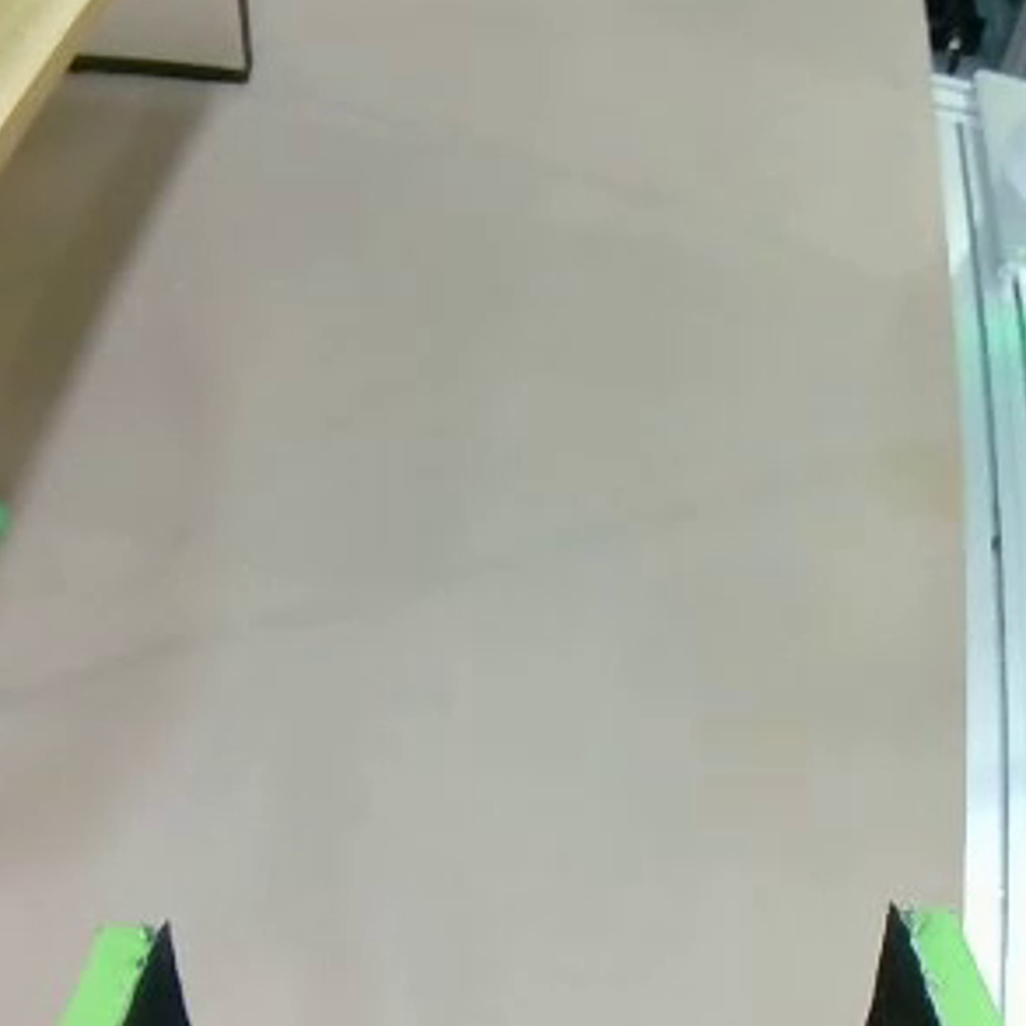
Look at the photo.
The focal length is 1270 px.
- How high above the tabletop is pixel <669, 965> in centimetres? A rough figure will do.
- 0 centimeters
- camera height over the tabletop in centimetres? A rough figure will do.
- 44 centimeters
